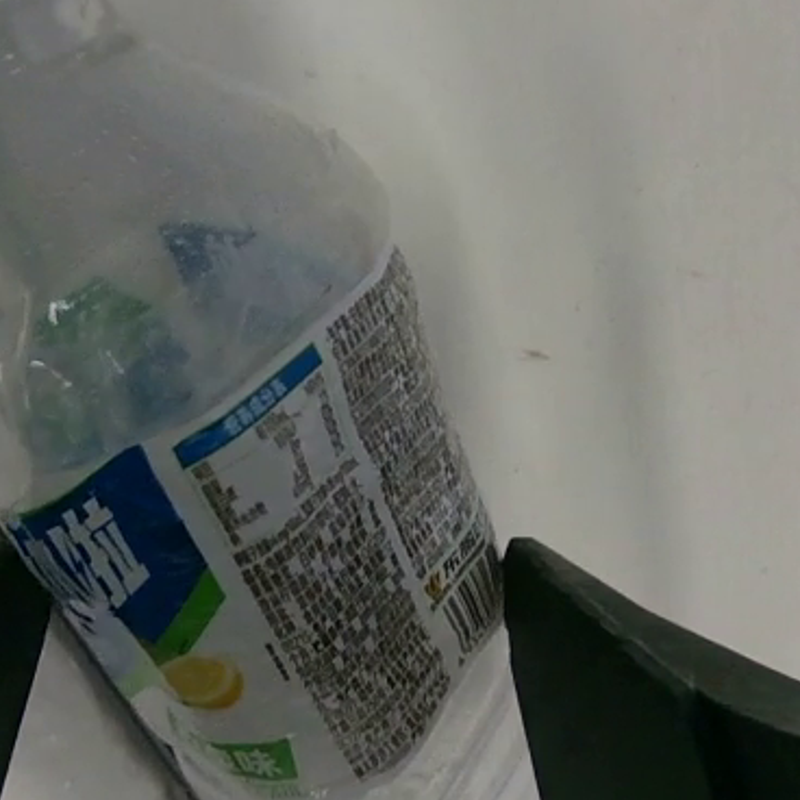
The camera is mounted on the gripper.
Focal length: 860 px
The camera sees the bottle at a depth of 10.0 cm.
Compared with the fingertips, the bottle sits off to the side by 1.1 cm to the left.
